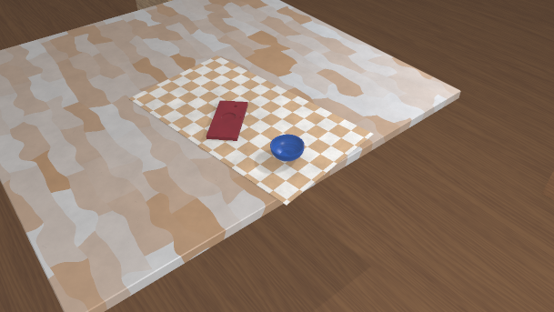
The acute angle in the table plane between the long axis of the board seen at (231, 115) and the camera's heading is 9°.
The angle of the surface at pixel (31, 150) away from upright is 90°.
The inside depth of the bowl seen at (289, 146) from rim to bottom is 3.2 cm.
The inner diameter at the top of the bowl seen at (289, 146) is 7.8 cm.
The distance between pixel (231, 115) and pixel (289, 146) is 20.5 cm.
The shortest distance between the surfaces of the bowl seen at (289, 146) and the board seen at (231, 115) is 10.1 cm.
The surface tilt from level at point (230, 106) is 1°.
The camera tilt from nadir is 49°.
